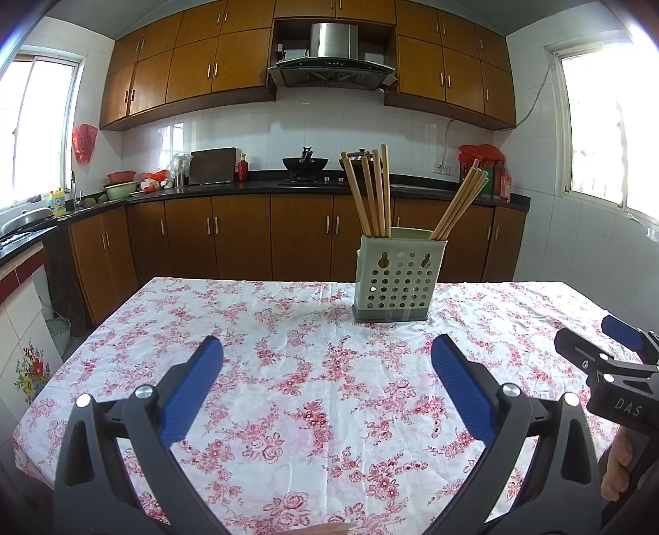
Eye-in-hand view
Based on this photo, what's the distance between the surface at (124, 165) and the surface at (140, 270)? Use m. 1.165 metres
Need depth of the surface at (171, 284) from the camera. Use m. 0.463 metres
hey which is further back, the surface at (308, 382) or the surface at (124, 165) the surface at (124, 165)
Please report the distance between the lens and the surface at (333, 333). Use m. 0.353 metres
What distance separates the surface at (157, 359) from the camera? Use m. 0.261 metres
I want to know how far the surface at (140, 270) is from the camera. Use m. 1.495 metres
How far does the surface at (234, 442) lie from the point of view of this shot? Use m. 0.178 metres
